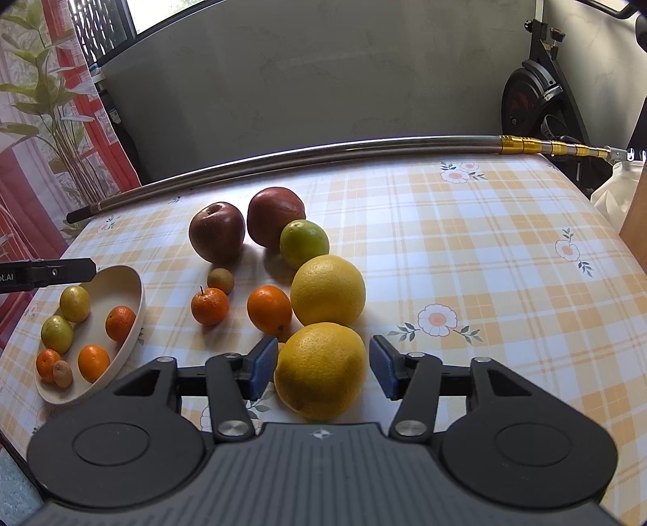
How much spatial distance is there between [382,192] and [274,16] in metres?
1.20

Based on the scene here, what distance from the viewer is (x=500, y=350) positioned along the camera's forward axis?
0.19m

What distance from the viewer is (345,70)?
3.702 feet

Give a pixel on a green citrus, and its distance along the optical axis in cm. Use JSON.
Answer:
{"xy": [304, 244], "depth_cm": 26.1}

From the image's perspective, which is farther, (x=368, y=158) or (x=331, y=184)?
(x=368, y=158)

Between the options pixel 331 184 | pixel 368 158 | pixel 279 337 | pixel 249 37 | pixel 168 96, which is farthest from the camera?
pixel 168 96

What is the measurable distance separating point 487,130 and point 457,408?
4.794 feet

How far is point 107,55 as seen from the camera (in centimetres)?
107.1

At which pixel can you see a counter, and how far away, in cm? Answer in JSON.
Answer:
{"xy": [506, 259], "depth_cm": 24.1}

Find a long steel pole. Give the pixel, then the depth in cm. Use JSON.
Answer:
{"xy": [324, 153], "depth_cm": 43.7}

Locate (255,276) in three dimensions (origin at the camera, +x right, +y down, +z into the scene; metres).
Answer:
(-0.065, 0.009, 0.297)

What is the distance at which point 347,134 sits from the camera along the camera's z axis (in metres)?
1.35

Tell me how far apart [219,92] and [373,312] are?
1.45 m

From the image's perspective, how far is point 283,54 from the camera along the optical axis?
1.09m

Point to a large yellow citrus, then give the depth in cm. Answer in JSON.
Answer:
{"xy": [328, 290], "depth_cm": 20.1}

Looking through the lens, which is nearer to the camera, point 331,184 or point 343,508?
point 343,508

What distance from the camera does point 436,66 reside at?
3.422 ft

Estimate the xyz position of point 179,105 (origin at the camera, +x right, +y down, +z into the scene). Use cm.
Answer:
(-74.1, -85.2, 129.1)

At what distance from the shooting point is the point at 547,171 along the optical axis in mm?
327

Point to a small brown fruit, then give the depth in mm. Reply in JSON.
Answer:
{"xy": [220, 280], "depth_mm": 273}

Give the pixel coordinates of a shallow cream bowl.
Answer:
[136,300]

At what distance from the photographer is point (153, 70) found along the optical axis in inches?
44.80

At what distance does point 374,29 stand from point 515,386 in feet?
4.56
